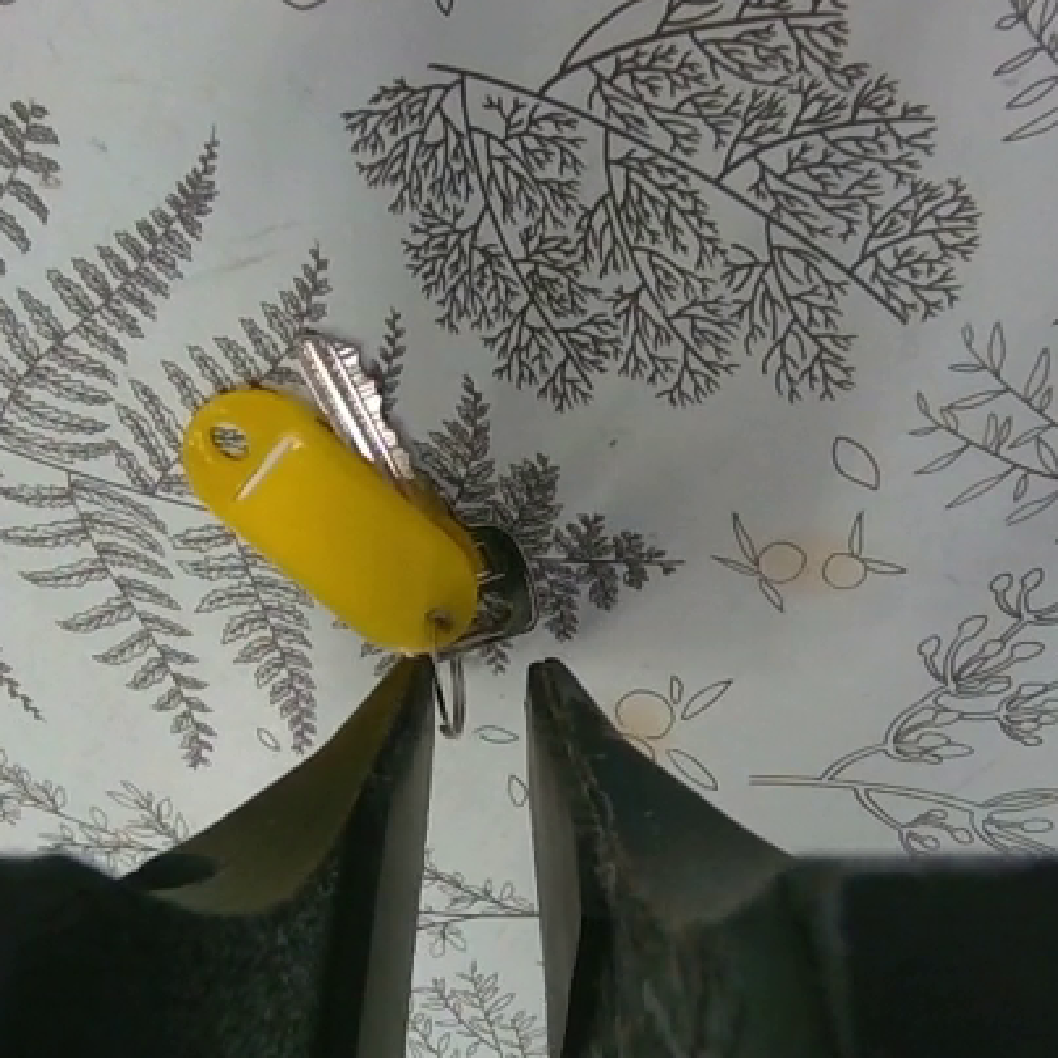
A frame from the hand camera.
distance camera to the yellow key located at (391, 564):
0.146 m
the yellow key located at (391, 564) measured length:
0.048 m
